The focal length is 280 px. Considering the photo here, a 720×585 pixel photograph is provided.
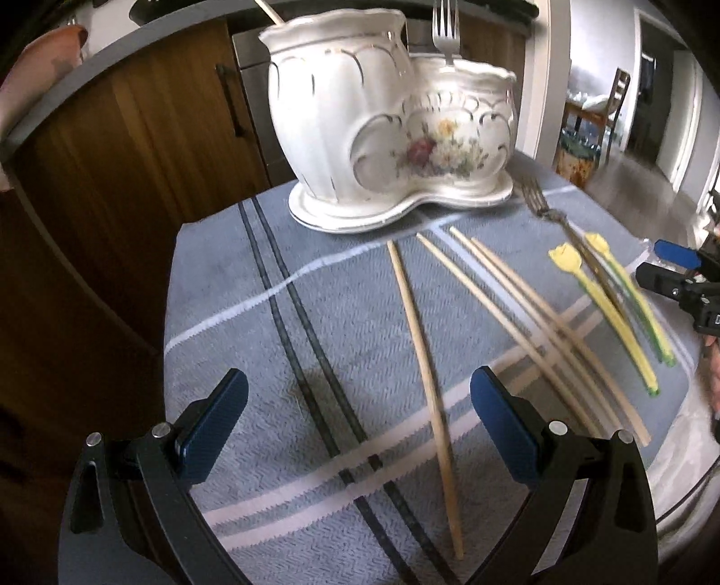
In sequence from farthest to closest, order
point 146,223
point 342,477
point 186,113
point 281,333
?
point 146,223, point 186,113, point 281,333, point 342,477

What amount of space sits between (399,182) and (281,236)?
3.89 inches

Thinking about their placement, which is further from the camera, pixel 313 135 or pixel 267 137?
pixel 267 137

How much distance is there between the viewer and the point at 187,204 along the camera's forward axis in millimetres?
448

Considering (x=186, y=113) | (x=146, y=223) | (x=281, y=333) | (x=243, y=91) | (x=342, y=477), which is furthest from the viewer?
(x=146, y=223)

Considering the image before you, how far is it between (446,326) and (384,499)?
9.7cm

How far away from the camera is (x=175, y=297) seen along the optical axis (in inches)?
7.26

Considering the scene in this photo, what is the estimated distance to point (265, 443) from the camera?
0.385 ft

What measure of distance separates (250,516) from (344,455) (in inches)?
2.28

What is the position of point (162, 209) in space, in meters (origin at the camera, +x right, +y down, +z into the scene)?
(-0.373, -0.165, 0.418)

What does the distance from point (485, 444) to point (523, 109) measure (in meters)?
1.235

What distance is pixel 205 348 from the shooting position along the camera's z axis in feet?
0.503

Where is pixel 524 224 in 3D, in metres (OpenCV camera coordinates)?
(0.141, -0.059, 0.196)

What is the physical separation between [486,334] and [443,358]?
0.030 metres

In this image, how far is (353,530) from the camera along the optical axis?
0.291ft

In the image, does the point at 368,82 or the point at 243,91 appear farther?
the point at 243,91

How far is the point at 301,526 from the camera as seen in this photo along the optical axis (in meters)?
0.090

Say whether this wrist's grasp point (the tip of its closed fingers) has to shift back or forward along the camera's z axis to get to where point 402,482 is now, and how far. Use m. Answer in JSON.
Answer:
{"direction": "back", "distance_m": 0.029}

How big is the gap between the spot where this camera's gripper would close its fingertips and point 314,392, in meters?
0.025

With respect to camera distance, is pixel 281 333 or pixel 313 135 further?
pixel 281 333

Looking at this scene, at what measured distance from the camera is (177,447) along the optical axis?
0.058 meters

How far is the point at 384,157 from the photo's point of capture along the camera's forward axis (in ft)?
0.473

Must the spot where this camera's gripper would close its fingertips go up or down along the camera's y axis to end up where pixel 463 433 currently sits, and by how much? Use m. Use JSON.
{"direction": "down", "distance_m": 0.030}

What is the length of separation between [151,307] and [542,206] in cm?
74.3

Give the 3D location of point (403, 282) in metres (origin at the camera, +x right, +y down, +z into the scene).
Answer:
(0.029, -0.008, 0.170)

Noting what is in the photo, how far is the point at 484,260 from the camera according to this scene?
0.176 metres

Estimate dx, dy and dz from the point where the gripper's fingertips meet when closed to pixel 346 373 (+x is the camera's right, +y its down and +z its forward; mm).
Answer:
(-5, 5, 8)
